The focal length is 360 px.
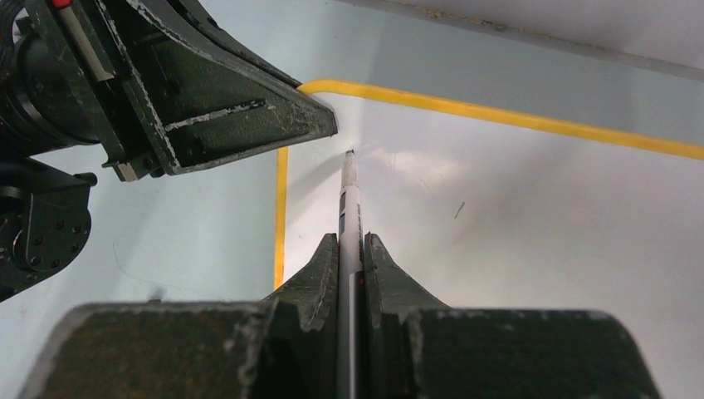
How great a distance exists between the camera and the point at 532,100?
16.74 inches

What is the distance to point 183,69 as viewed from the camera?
0.534 ft

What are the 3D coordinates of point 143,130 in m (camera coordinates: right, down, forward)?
(-0.103, -0.034, 0.172)

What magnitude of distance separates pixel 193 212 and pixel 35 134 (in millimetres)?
214

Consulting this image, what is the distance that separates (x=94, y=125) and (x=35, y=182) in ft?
0.265

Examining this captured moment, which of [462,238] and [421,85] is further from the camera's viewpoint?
[421,85]

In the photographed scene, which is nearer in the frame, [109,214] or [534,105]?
[109,214]

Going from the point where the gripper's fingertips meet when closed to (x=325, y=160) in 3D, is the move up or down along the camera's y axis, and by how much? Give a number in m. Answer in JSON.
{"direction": "up", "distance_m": 0.039}

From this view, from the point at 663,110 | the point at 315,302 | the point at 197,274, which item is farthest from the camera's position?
the point at 663,110

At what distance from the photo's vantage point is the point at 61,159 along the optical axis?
414 mm

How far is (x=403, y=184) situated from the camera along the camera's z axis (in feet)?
0.650

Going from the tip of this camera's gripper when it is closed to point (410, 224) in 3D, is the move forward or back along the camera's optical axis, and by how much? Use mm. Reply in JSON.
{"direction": "forward", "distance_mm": 63}

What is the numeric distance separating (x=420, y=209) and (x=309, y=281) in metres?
0.125

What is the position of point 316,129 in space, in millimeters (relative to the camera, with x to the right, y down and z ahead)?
(-19, -36, 178)

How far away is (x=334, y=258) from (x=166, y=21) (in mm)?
127

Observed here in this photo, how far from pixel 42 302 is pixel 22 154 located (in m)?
0.256

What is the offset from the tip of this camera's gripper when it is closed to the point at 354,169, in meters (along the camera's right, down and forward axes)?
(0.000, -0.033, 0.027)

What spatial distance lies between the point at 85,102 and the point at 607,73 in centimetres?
52.4

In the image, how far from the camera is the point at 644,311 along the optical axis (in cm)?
22.5

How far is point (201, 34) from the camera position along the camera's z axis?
0.545ft

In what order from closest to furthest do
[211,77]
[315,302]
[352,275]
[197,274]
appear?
[315,302] → [352,275] → [211,77] → [197,274]

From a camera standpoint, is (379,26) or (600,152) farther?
(379,26)

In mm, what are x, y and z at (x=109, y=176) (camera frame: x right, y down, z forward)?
(-283, -28, 407)

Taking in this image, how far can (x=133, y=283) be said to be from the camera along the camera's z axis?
0.372 metres

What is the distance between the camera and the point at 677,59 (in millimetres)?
447

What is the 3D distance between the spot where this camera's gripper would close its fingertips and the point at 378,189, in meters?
0.059

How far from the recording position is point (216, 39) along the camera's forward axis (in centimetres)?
17.3
